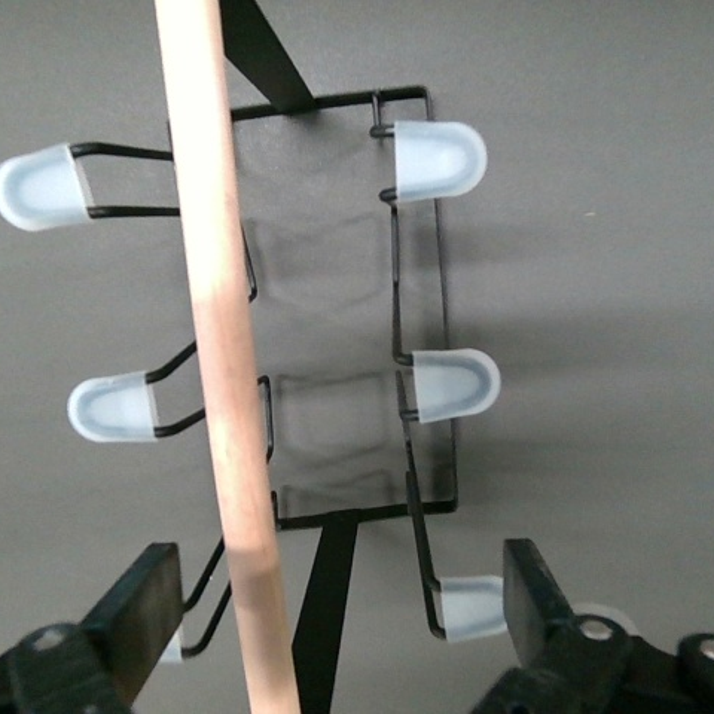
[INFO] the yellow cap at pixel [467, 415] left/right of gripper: Yellow cap not visible.
